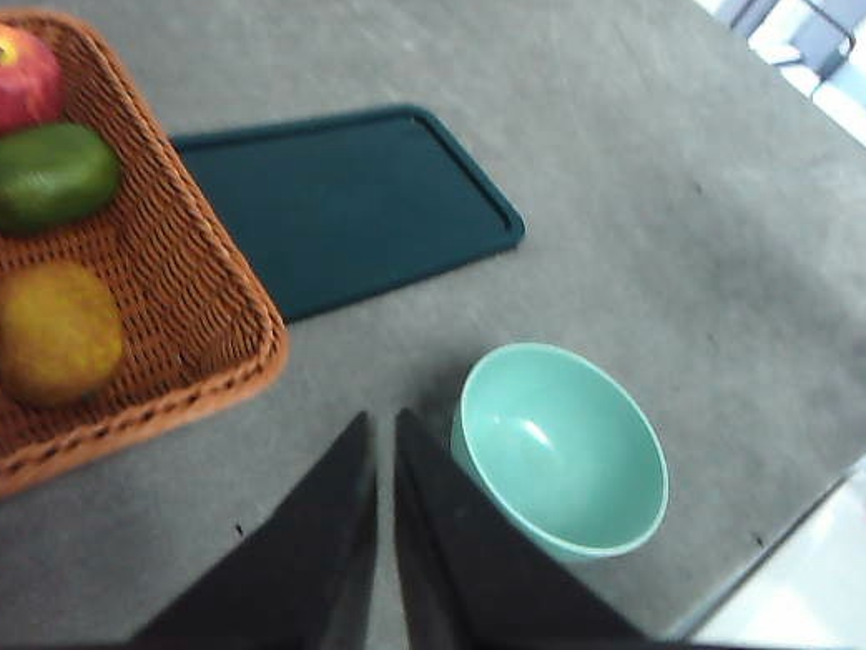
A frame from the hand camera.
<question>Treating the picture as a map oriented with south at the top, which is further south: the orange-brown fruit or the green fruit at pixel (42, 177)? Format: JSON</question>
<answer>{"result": "the green fruit"}</answer>
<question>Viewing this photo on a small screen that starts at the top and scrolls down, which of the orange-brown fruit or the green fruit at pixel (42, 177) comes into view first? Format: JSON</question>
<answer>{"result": "the green fruit"}</answer>
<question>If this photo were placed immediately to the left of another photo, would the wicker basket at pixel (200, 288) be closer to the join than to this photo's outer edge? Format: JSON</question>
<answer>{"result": "no"}</answer>
